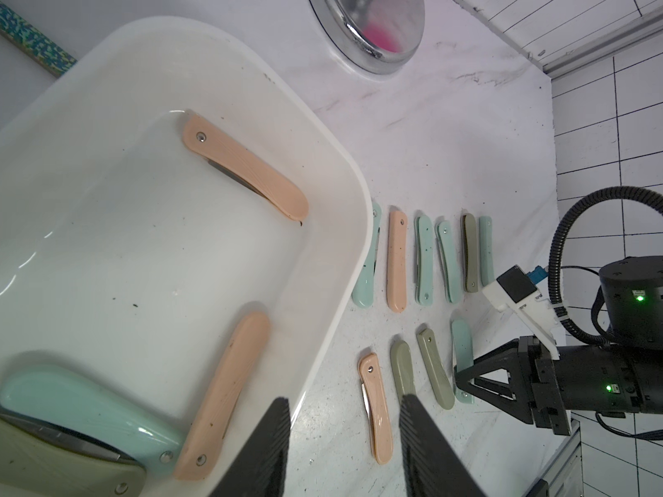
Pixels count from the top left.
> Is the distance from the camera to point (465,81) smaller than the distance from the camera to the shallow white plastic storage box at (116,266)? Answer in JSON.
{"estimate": false}
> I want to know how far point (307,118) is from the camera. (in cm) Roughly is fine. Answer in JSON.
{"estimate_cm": 18}
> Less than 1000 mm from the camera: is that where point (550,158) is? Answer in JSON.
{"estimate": true}
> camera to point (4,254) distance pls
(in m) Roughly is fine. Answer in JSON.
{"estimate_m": 0.14}
